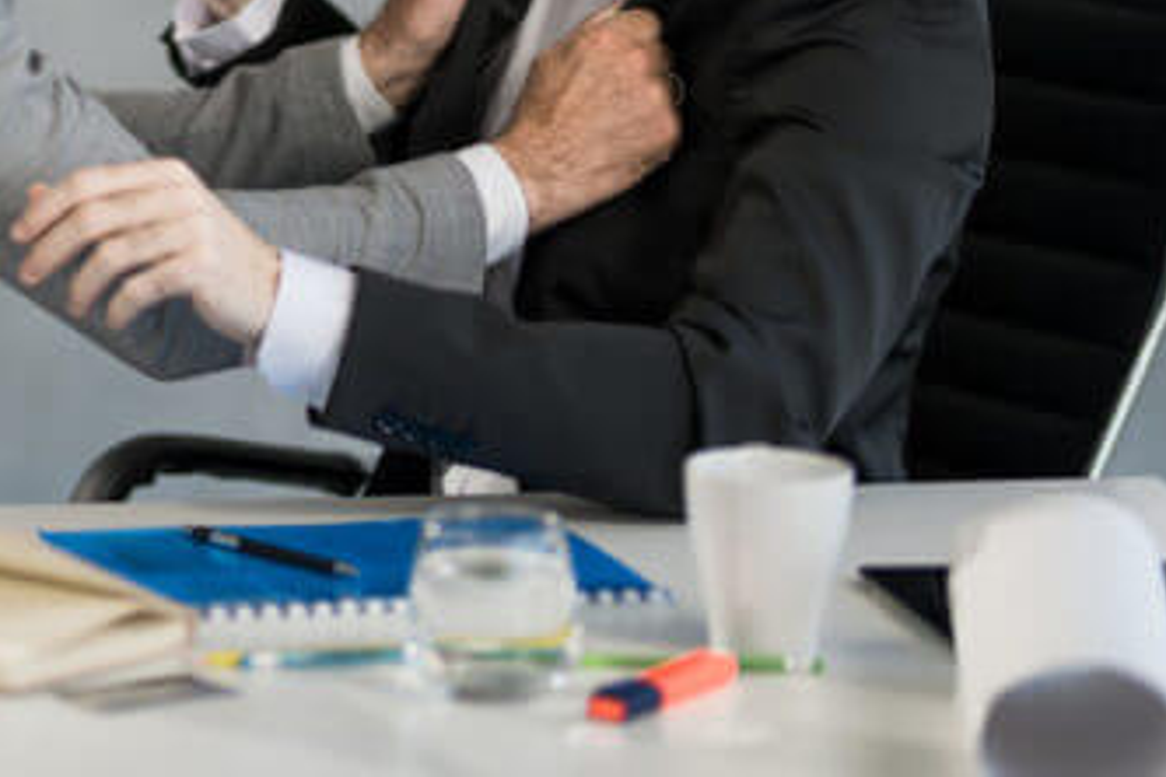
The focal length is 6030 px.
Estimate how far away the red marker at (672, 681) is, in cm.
328.1
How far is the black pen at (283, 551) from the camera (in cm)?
346.2
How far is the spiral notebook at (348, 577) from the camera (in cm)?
343.9
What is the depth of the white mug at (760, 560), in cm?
332.7
